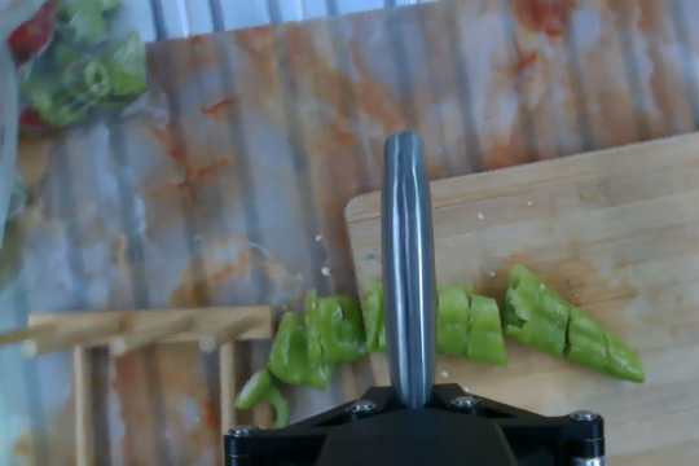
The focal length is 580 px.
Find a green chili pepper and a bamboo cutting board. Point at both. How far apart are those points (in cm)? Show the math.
Green chili pepper: pixel (332, 312), depth ≈ 38.1 cm
Bamboo cutting board: pixel (668, 228), depth ≈ 39.6 cm
Difference in the image plane ≈ 23.2 cm
Depth difference = 39.6 − 38.1 = 1.5 cm
Straight-line distance = √(difference in the image plane² + depth difference²) = √(23.2² + 1.5²) = 23.2 cm
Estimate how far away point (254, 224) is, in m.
0.406
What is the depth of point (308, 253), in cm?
40.6
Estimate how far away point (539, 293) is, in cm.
37.4
